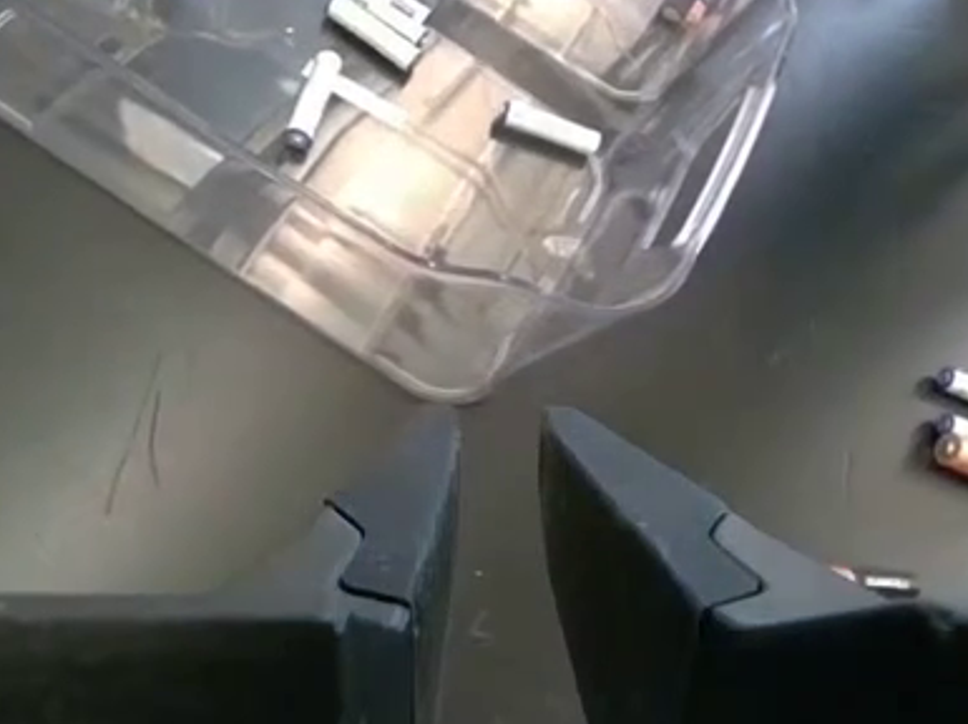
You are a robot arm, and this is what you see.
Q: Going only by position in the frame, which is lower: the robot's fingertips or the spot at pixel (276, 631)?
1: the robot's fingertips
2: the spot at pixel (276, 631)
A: 2
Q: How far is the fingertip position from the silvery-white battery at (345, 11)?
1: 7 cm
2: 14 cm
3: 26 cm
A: 3
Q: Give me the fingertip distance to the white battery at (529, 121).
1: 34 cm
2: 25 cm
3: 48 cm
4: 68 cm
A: 2
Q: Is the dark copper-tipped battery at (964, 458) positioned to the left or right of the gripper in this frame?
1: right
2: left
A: 1
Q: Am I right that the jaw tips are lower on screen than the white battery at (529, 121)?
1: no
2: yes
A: 2
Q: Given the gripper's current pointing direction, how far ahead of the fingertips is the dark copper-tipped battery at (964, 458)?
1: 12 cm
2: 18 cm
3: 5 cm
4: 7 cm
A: 2
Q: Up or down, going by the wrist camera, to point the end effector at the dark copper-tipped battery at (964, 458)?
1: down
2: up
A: 1
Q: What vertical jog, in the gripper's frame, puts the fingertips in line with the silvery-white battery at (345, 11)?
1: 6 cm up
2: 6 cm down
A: 1
